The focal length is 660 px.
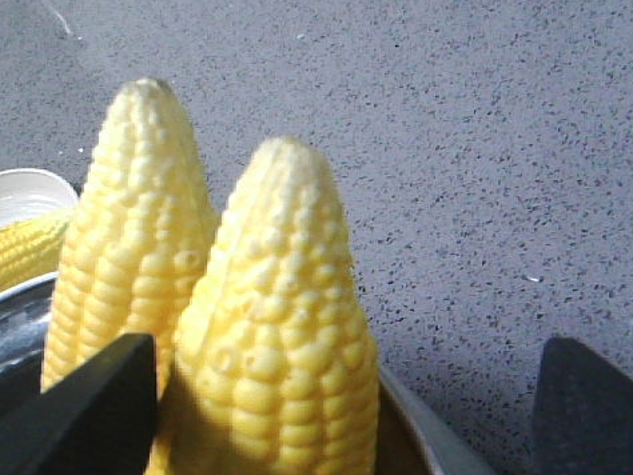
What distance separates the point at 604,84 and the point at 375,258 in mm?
144

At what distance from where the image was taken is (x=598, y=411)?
93 mm

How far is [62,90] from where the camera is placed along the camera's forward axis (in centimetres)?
52.8

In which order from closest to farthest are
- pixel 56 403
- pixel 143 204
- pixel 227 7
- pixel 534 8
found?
pixel 56 403 → pixel 143 204 → pixel 534 8 → pixel 227 7

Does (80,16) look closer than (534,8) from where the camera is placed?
No

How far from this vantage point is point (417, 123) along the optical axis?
361 millimetres

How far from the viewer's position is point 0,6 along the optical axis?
675mm

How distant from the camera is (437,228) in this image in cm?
31.7

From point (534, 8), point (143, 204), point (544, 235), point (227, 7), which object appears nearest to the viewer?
point (143, 204)

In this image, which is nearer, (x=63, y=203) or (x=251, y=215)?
(x=251, y=215)

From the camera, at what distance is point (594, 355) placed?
0.108 meters

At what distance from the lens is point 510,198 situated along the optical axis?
0.309 meters

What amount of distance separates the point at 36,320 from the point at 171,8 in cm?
38.3

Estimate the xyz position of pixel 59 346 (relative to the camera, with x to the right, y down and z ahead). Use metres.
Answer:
(-0.054, 0.023, 0.144)

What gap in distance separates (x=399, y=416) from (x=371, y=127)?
10.47 inches

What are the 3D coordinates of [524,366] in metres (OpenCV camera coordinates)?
(0.083, 0.052, 0.264)

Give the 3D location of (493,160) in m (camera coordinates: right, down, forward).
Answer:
(0.088, -0.038, 0.326)

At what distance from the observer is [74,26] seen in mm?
581

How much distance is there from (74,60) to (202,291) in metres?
0.494

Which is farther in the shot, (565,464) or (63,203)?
(63,203)

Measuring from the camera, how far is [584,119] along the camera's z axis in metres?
0.318

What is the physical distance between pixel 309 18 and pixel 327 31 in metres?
0.025

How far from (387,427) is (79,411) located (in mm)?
59
